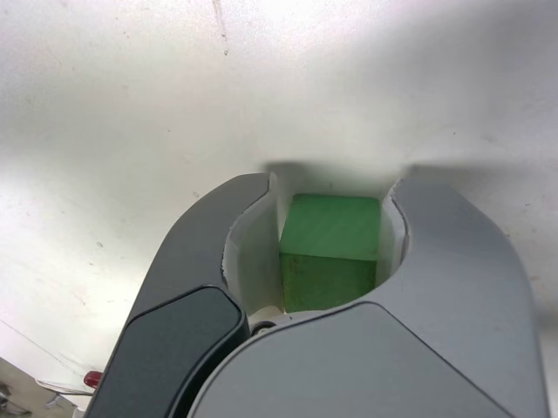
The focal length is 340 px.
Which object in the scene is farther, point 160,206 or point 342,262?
point 160,206

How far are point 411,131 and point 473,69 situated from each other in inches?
1.07

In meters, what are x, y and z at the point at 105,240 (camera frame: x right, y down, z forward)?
(-0.110, 0.020, 0.217)

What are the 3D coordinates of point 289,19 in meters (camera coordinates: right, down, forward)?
(0.004, -0.063, 0.112)

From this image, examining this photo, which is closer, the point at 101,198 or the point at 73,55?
the point at 73,55

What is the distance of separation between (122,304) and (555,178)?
280 millimetres

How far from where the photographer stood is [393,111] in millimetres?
123

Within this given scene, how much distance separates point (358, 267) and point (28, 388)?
13.254 ft

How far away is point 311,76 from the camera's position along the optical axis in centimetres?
12.2

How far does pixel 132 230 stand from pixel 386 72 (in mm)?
163

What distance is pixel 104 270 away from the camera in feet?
0.79

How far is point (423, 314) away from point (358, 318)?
0.01 m

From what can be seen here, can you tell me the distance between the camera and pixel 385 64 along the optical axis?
0.11 meters

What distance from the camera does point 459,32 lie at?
104 millimetres

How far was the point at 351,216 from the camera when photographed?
0.444 ft

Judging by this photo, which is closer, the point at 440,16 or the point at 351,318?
the point at 351,318

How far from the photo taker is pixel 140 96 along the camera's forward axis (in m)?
0.14

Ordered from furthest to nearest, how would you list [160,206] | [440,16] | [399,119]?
[160,206] → [399,119] → [440,16]

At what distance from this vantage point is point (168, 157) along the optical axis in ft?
0.53

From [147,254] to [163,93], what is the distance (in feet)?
0.37

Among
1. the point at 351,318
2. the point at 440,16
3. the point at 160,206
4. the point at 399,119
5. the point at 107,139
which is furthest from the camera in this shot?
the point at 160,206

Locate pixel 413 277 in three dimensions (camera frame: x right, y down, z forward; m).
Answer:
(0.027, 0.013, 0.067)

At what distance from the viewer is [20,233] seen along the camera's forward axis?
0.23m
